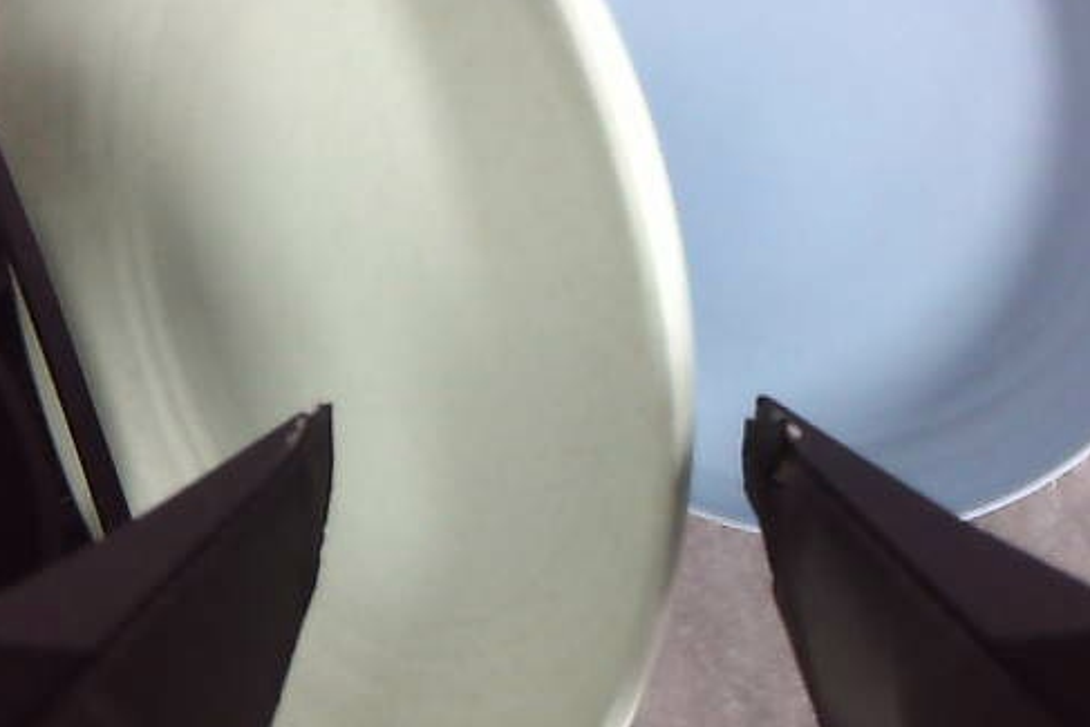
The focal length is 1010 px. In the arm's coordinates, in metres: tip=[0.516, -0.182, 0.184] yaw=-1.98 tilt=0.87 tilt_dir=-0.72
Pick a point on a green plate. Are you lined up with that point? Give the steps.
Green plate: at (305, 139)
Going straight down, the gripper lands at: (472, 489)
Offset right in the picture: about -0.031 m
Offset up in the picture: about 0.064 m
Picture right, in the arm's axes = (cos(yaw), sin(yaw)) = (cos(-1.98), sin(-1.98)) = (-0.398, -0.917)
Picture up, in the arm's axes = (-sin(yaw), cos(yaw)) = (0.917, -0.398)
Move = offset right * picture right + offset up * picture up = -0.031 * (-0.398, -0.917) + 0.064 * (0.917, -0.398) = (0.071, 0.003) m
New position = tip + move = (0.516, -0.182) + (0.071, 0.003) = (0.587, -0.179) m
Length of the move = sqrt(0.071^2 + 0.003^2) = 0.071 m
Lined up (within 0.02 m)? 0.071 >= 0.02, so no
